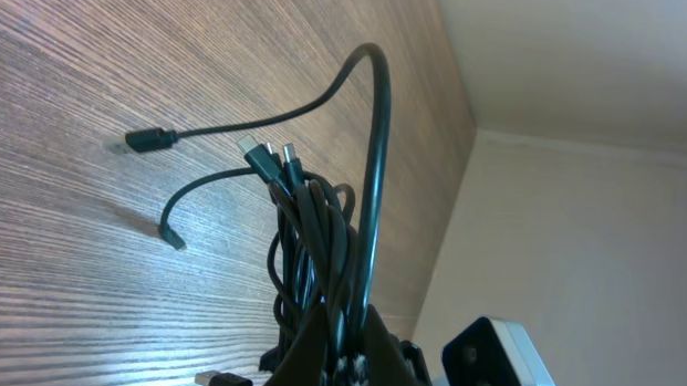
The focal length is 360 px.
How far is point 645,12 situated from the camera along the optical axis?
19.03 inches

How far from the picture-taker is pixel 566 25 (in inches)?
21.48

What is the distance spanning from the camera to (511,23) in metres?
0.580

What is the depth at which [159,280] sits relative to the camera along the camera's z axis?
27.4 cm

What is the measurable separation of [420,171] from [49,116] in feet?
1.838

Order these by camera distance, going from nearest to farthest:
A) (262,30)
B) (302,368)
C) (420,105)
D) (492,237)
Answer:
(302,368) < (262,30) < (420,105) < (492,237)

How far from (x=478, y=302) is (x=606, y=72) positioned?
0.521 m

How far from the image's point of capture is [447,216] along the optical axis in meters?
0.871

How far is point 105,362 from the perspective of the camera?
25.3 centimetres

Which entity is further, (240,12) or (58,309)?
(240,12)

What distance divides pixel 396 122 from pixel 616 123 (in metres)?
0.511

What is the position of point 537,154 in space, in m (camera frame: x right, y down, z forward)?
(0.469, -0.094, 0.859)

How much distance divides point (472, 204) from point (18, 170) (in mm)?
856

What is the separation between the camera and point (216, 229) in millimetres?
309

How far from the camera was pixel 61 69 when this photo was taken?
19.8 cm

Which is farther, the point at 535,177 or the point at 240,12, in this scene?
the point at 535,177

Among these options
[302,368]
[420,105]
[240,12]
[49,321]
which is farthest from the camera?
[420,105]

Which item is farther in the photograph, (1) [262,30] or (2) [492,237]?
(2) [492,237]

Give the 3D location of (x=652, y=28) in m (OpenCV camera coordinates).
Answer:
(0.440, -0.235, 0.502)

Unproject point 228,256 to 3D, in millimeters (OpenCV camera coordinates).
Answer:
(-105, 57, 327)

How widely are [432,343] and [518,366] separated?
0.735 meters

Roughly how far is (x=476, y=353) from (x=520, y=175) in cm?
78.7

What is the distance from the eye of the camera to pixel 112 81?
0.720 ft
